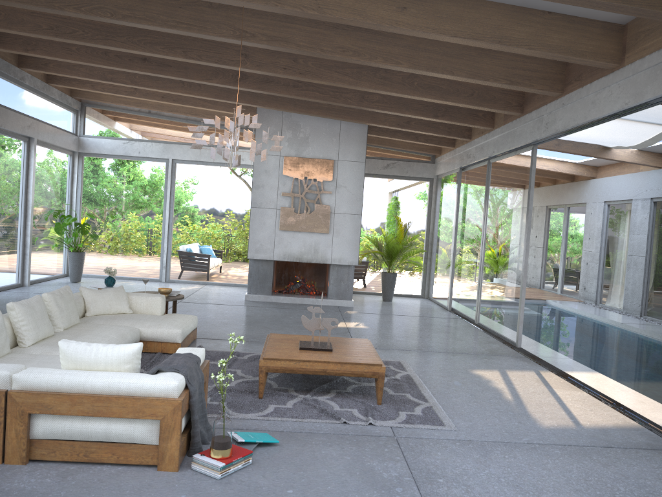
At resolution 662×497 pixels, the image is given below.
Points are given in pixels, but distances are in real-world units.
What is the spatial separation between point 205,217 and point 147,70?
4489 millimetres

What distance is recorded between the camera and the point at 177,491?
307 cm

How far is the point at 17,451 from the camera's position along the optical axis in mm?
3248

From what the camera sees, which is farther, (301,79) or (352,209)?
(352,209)

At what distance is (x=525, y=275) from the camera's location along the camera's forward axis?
25.2 ft

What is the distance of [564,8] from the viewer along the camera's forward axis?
5.16 meters

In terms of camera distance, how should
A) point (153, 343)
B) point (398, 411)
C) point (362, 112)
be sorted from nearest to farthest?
point (398, 411)
point (153, 343)
point (362, 112)

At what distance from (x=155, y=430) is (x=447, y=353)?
450 centimetres

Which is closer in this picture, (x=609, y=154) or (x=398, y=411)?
(x=398, y=411)

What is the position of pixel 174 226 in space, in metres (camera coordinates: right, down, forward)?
(-3.42, -0.47, 12.54)

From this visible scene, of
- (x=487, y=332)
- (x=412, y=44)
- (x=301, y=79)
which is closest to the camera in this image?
(x=412, y=44)

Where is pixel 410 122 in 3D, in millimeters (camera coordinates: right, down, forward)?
(1374, -2181, 9944)

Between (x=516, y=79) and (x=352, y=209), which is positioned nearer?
(x=516, y=79)

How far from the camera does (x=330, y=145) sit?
10496 mm

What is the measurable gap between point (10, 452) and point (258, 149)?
9.55ft

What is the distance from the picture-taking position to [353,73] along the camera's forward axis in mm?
7531

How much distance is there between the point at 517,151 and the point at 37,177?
859 cm

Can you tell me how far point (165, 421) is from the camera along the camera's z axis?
3.28 metres

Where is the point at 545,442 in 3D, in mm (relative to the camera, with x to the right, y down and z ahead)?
(1574, 1418, 4199)

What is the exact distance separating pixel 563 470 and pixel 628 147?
29.3 feet

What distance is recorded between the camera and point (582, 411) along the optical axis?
5.02 m

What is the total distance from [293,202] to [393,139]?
2398 millimetres

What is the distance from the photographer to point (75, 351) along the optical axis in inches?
136
